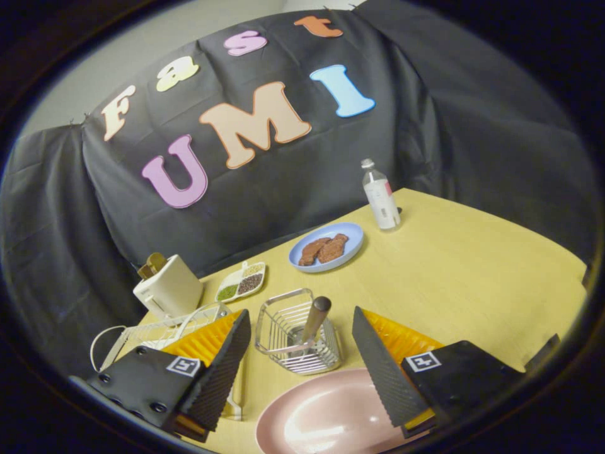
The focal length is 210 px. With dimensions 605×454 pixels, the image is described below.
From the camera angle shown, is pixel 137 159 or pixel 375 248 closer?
pixel 375 248

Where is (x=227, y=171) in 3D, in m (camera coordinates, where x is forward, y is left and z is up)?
(0.777, 0.303, 0.263)

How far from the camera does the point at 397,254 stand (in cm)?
39.0

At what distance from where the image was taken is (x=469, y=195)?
0.713 metres

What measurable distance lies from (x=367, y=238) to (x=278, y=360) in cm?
39.1

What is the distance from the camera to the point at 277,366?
0.251m

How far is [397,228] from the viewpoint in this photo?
1.538 ft

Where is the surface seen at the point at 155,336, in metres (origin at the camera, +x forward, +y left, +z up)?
(0.449, 0.485, -0.403)

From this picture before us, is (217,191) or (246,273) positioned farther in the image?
(217,191)

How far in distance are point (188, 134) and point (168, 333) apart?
865 millimetres

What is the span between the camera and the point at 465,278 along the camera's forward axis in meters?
0.246

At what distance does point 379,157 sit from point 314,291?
0.628 metres

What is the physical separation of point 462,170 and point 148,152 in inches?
56.56

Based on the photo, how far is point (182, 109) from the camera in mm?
653

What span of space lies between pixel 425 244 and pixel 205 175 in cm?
82.7

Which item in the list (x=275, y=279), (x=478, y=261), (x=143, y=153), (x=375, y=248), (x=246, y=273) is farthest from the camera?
(x=143, y=153)

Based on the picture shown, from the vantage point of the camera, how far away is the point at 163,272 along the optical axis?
1.545 feet

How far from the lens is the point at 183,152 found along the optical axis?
72.8cm

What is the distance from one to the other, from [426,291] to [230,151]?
82.4 centimetres

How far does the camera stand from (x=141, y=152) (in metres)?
0.690

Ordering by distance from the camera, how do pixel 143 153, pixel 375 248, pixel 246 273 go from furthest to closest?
pixel 143 153 > pixel 246 273 > pixel 375 248

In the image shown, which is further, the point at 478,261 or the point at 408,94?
the point at 408,94

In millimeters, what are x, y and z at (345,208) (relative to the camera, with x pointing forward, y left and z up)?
(813, -170, 86)
